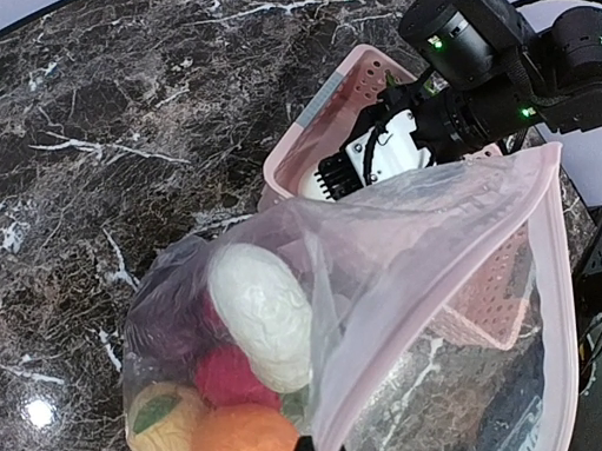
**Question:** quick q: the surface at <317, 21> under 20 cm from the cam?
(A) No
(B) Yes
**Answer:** A

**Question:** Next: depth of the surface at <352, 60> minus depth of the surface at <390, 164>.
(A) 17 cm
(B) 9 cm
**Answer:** B

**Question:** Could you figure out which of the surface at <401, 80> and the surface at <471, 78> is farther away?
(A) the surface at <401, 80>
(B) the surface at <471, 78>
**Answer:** A

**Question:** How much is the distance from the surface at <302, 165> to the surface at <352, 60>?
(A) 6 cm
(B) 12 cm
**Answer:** B

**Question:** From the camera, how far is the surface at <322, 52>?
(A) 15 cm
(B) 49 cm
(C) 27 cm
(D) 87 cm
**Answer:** B

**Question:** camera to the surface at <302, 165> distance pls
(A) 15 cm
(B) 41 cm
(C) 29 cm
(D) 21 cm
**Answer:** B

